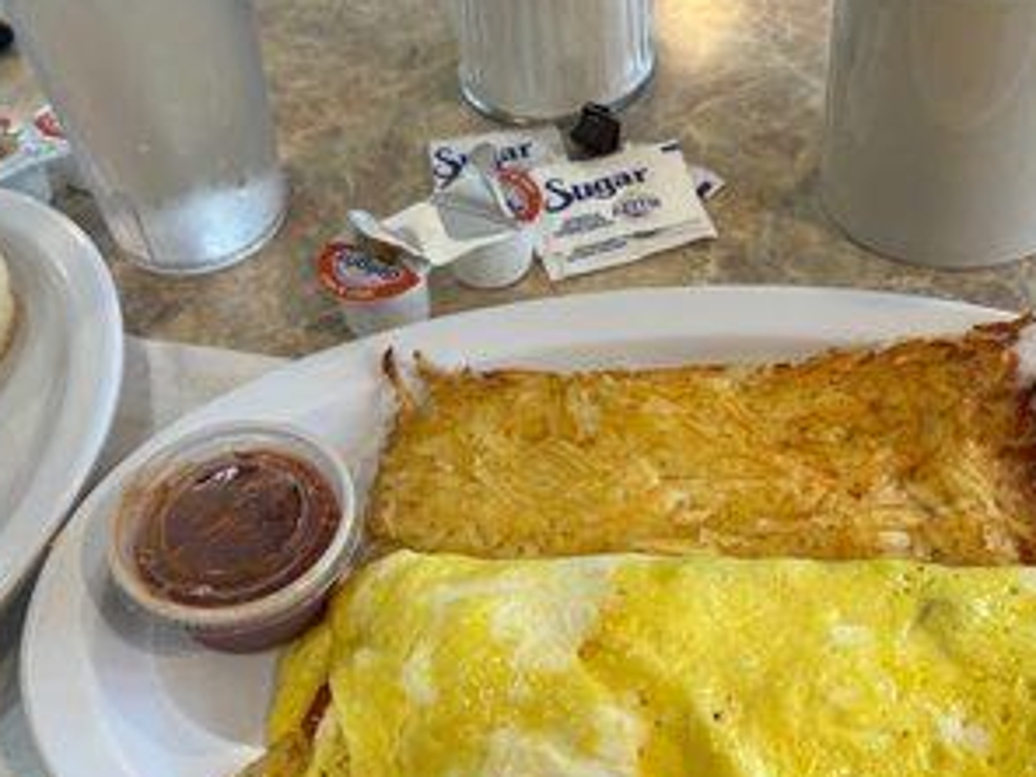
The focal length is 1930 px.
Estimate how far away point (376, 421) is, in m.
0.47
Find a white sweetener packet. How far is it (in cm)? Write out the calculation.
Location: (617, 211)
Endpoints: (537, 225), (698, 194)
Span in the image = sqrt((698 - 537)^2 + (225 - 194)^2) = 164 px
Actual span: about 4.5 cm
Distance from the camera = focal length * actual span / span in the image = 1930 * 4.5 / 164 = 53.0 cm
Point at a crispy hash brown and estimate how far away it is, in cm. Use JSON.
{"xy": [747, 456], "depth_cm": 44.5}
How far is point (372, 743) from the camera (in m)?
0.41
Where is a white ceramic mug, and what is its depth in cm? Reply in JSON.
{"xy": [1006, 57], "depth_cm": 44.5}
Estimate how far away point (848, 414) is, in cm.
44.7
